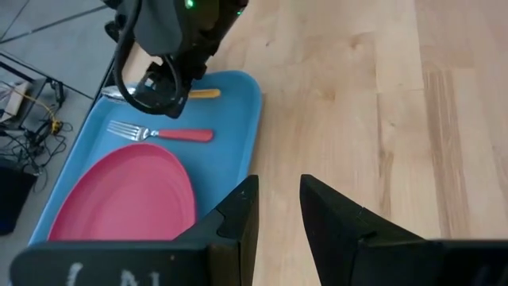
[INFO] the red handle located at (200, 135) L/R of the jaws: left
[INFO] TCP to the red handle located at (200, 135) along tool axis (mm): 253
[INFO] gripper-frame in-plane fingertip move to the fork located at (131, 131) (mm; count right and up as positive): (-226, -72)
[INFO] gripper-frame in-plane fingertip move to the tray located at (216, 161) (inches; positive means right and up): (-2.5, -3.2)
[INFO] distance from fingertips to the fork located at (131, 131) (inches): 15.8
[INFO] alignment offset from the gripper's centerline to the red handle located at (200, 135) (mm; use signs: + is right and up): (-90, -56)
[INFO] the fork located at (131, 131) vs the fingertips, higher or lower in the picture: higher
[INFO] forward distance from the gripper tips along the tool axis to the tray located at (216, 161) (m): 0.220
